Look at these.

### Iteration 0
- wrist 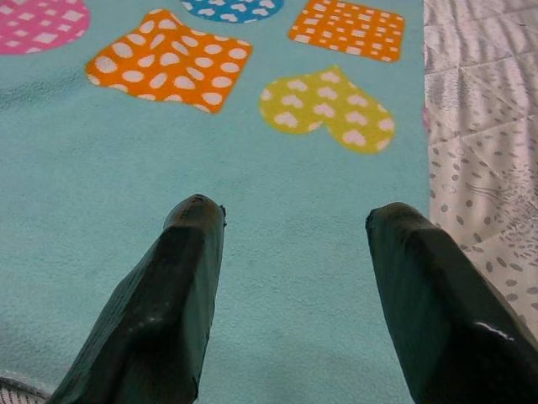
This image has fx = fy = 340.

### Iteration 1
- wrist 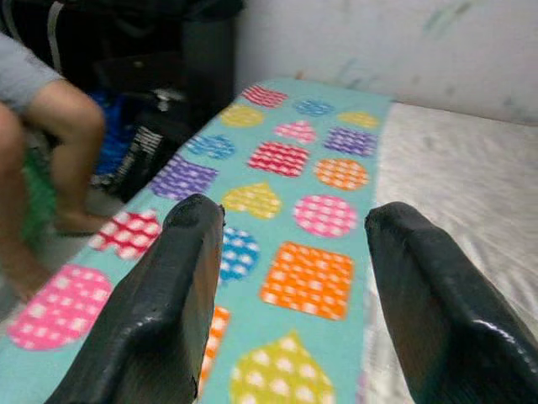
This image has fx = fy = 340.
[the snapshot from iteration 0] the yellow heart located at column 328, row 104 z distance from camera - 332 millimeters
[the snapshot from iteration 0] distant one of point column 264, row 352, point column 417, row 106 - Point column 417, row 106
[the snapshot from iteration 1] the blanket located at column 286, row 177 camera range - 791 millimeters
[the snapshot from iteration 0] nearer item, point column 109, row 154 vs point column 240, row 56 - Point column 109, row 154
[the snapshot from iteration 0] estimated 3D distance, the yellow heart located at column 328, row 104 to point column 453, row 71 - 187 millimeters
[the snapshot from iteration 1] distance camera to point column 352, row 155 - 887 millimeters
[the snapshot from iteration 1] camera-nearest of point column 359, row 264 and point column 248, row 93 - Point column 359, row 264
